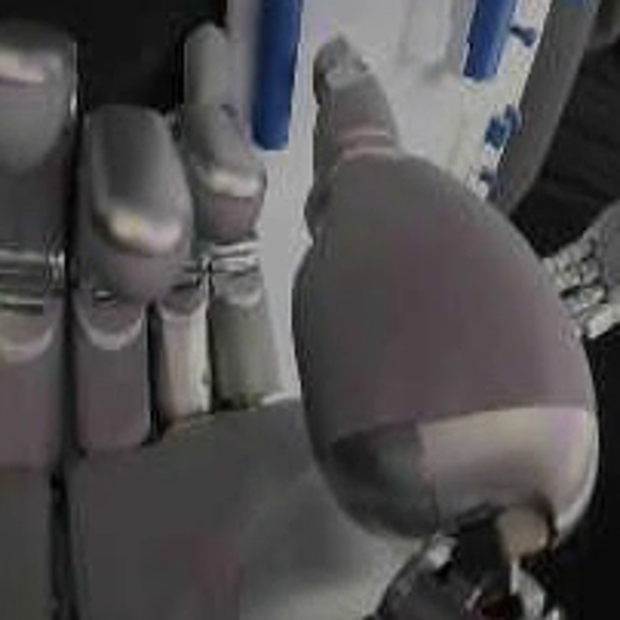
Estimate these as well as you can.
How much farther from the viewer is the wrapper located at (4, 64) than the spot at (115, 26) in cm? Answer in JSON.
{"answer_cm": null}
Find any bar. Give the pixel, then the depth in cm. Answer in JSON.
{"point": [280, 62], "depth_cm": 11.9}
how far is the spot at (268, 1) from the spot at (271, 78) in real life
Answer in cm. Answer in JSON.
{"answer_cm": 2.1}
